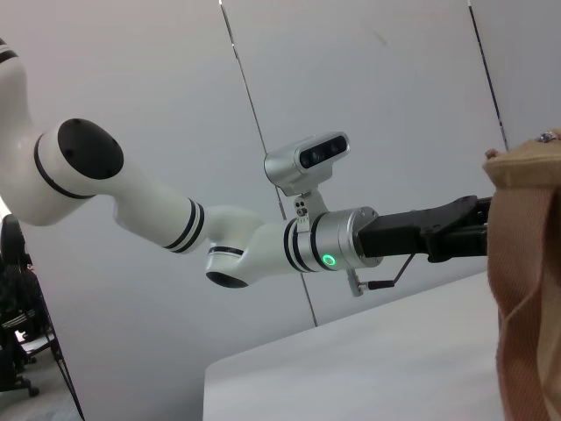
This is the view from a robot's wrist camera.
<question>How much distance lies between the surface at (13, 181) and the surface at (463, 384), point to point?</question>
<answer>Approximately 49.7 cm</answer>
<question>Does the surface at (394, 24) sit beyond the 200 cm mark from the camera?</question>
<answer>No</answer>
<question>How far does the surface at (402, 21) sit from the surface at (503, 83)?</question>
<answer>Approximately 20.9 cm</answer>
<question>In the actual world, the surface at (308, 231) is how far from the surface at (32, 103)?</question>
<answer>Approximately 54.1 cm</answer>
<question>Determine whether the surface at (402, 21) is positioned at a distance of less than 43 cm from the camera.</question>
<answer>No</answer>
<question>How far does the surface at (13, 181) lie from the point of view of this shot?</question>
<answer>Approximately 50.6 cm</answer>
